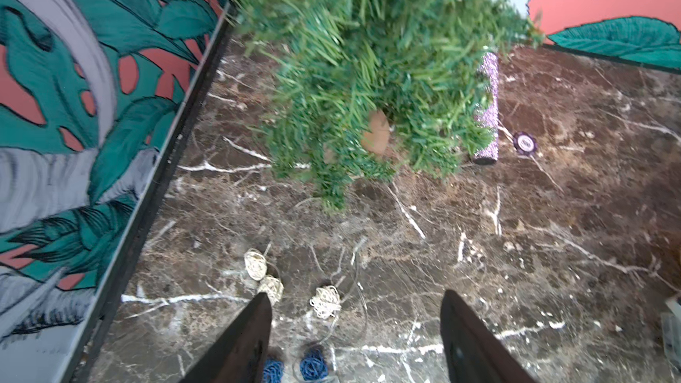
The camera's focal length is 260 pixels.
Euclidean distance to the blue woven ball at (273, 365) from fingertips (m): 0.285
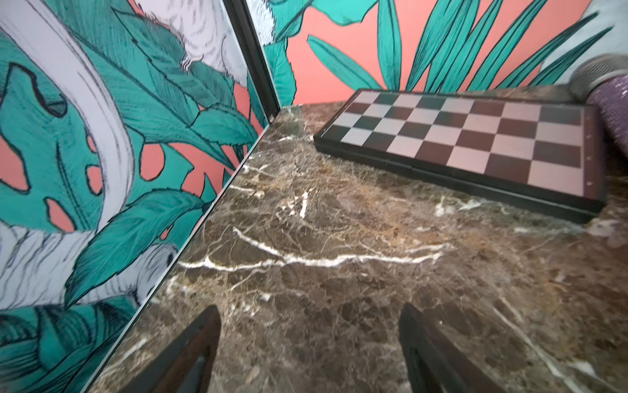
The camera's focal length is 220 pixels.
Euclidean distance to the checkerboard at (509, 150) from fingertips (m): 0.252
